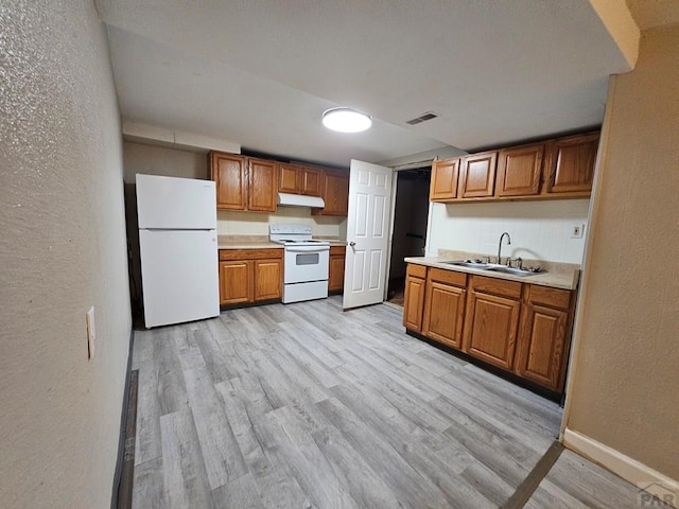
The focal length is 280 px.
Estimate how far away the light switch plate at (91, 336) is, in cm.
81.0
